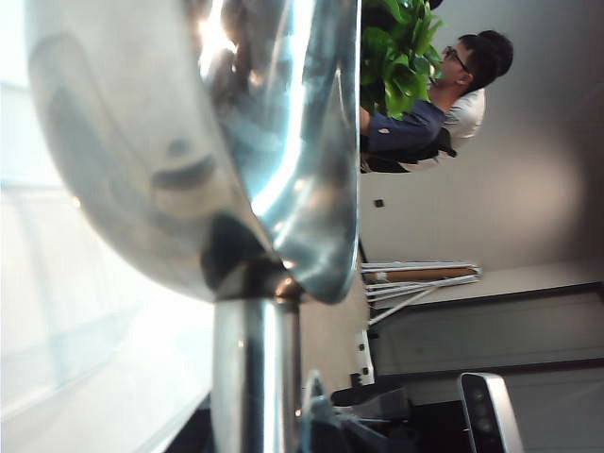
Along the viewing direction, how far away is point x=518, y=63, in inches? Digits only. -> 130
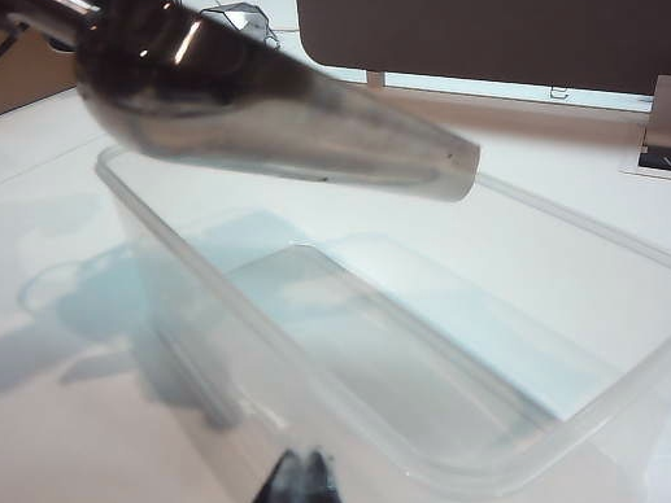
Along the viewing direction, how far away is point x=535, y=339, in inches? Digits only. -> 13
